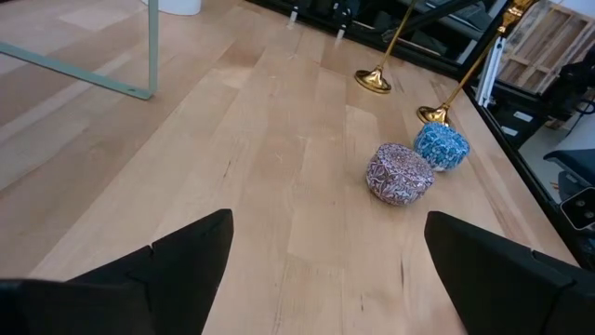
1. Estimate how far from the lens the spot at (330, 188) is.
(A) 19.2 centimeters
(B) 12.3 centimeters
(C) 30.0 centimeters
(C)
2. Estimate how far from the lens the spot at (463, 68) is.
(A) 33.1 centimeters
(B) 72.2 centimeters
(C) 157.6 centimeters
(B)
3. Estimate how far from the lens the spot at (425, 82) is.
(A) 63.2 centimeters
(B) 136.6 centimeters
(A)
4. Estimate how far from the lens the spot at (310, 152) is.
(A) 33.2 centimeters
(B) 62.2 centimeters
(A)
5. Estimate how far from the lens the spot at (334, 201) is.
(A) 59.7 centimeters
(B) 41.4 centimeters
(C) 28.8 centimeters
(C)
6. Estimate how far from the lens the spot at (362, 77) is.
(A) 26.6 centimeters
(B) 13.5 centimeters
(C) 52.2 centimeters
(C)
